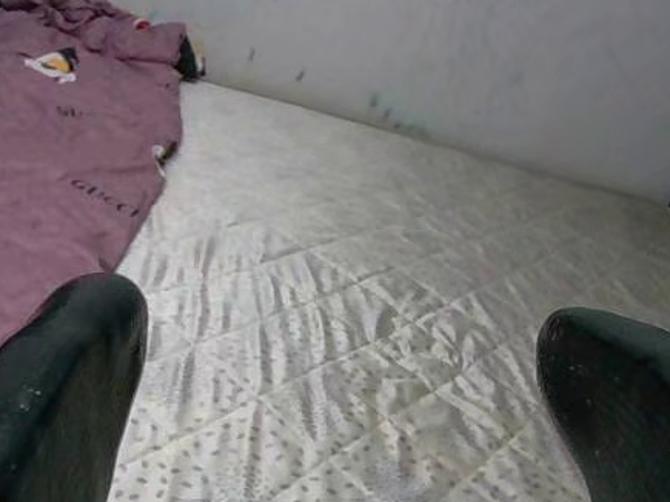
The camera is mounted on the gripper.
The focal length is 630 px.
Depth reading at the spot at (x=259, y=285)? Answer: In camera coordinates, the spot at (x=259, y=285) has a depth of 76.1 cm.
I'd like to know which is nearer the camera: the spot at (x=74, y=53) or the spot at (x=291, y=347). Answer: Looking at the spot at (x=74, y=53) and the spot at (x=291, y=347), the camera sits closer to the spot at (x=291, y=347).
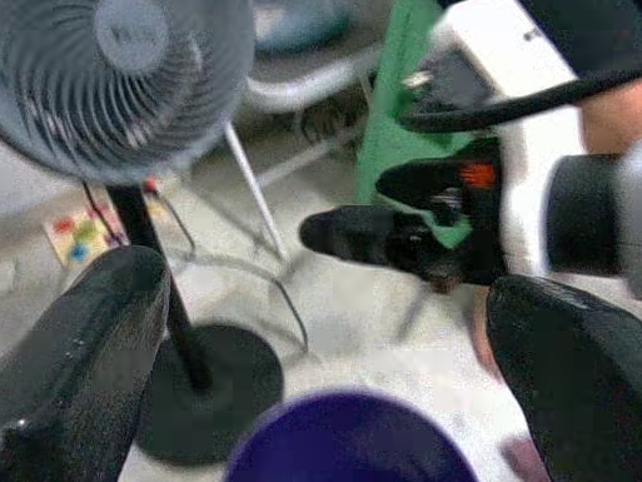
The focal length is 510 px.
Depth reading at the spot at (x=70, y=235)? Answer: In camera coordinates, the spot at (x=70, y=235) has a depth of 114.4 cm.
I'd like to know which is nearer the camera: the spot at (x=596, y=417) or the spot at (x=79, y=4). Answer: Looking at the spot at (x=596, y=417) and the spot at (x=79, y=4), the camera sits closer to the spot at (x=596, y=417).
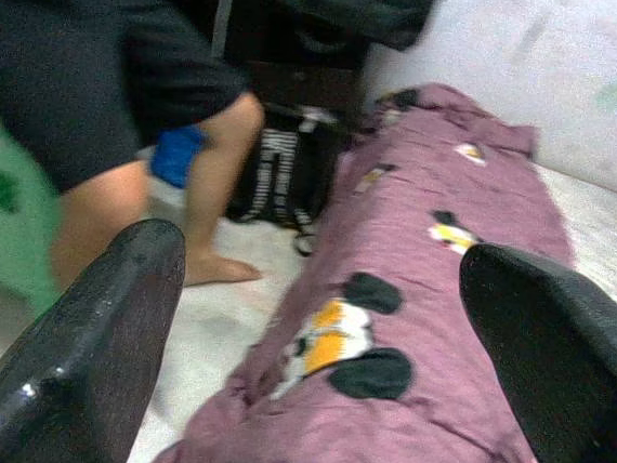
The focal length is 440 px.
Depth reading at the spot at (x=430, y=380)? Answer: In camera coordinates, the spot at (x=430, y=380) has a depth of 50.4 cm.
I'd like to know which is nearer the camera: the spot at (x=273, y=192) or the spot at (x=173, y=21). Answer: Looking at the spot at (x=273, y=192) and the spot at (x=173, y=21), the camera sits closer to the spot at (x=173, y=21).
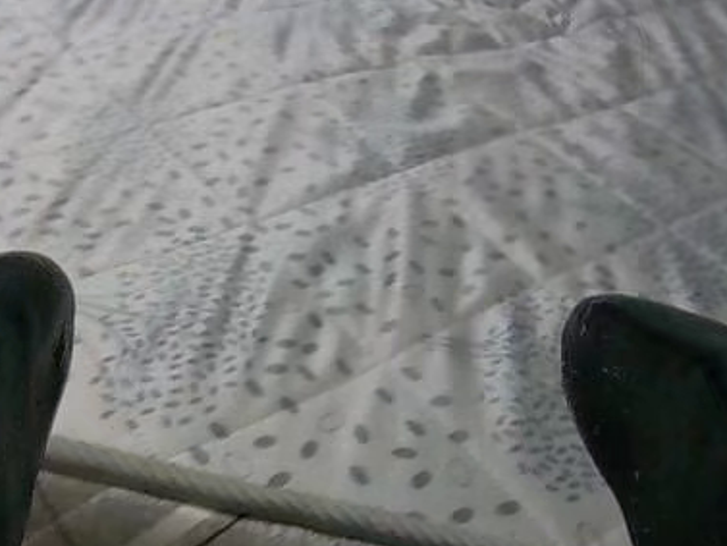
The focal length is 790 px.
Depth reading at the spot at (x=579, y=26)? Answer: In camera coordinates, the spot at (x=579, y=26) has a depth of 61.2 cm.
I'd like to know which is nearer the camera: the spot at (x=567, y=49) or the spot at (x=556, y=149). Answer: Looking at the spot at (x=567, y=49) and the spot at (x=556, y=149), the camera sits closer to the spot at (x=556, y=149).
